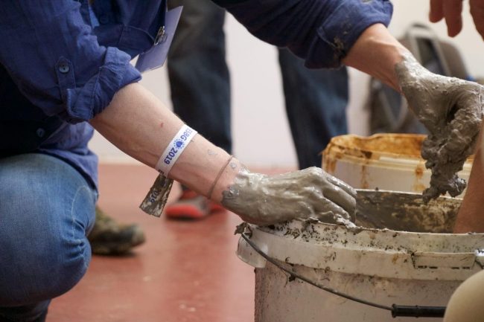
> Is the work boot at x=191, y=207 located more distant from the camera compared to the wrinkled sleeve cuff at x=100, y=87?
yes
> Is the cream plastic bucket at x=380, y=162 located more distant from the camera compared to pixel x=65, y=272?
yes
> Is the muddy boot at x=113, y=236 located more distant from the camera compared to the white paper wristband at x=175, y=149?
yes
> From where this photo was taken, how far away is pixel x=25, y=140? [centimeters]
197.0
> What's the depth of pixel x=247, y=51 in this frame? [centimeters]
430.5
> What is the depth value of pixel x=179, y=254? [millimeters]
2741
